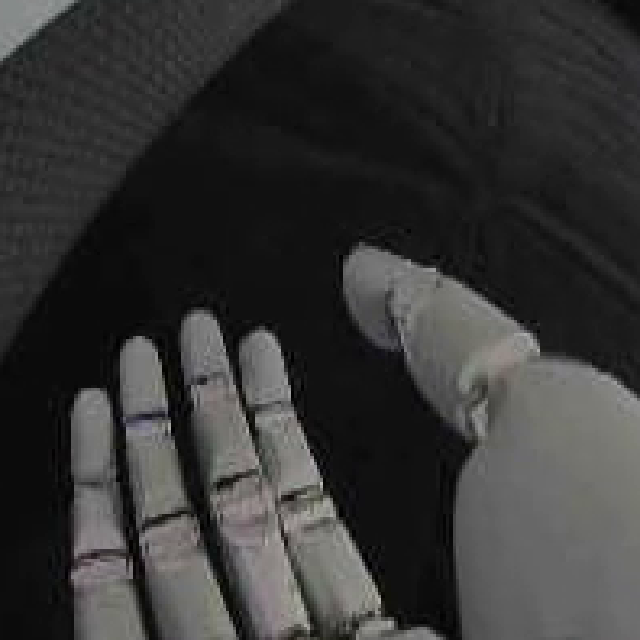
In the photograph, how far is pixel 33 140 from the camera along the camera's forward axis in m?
0.186

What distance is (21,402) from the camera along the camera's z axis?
0.722ft

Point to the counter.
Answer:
[444,95]

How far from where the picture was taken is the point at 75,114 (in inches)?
8.24

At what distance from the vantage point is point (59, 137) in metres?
0.204

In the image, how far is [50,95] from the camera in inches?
7.22
